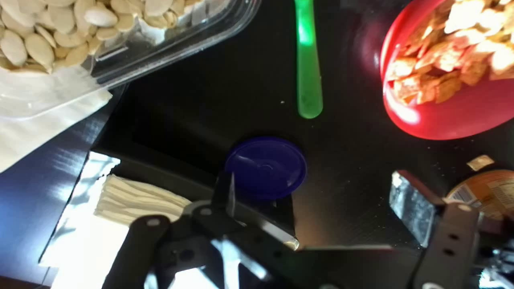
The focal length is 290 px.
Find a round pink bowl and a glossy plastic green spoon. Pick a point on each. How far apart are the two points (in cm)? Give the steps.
Round pink bowl: pixel (447, 120), depth ≈ 25.7 cm
Glossy plastic green spoon: pixel (309, 76), depth ≈ 24.9 cm
Offset in the image plane ≈ 12.7 cm
Depth offset = 25.7 - 24.9 = 0.8 cm
Distance = √(offset in the image plane² + depth offset²) = √(12.7² + 0.8²) = 12.7 cm
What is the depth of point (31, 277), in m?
0.481
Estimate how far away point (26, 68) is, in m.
0.190
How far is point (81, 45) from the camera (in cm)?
18.5
